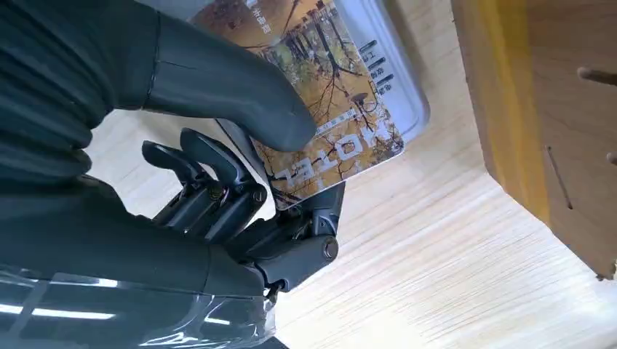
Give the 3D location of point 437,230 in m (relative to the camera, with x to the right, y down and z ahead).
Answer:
(0.083, 0.035, 0.203)

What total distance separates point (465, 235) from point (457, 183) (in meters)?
0.043

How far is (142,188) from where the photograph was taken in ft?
0.583

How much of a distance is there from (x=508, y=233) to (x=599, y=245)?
10.9 cm

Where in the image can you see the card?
(328,108)

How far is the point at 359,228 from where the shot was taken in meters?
0.198

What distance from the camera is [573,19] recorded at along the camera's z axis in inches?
3.19

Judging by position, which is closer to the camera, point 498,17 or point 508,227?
point 498,17

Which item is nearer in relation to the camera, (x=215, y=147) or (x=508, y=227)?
(x=215, y=147)

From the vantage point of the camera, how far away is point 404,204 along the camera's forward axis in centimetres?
19.1

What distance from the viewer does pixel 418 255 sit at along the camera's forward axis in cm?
21.4

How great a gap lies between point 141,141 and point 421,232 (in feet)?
0.573

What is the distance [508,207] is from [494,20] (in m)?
0.127

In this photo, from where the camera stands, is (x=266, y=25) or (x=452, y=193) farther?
(x=452, y=193)

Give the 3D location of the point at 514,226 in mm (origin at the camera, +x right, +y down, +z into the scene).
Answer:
(135, 33, 205)

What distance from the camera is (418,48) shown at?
0.145 meters

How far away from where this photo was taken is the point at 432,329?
25.8 cm

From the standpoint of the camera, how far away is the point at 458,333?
10.36 inches
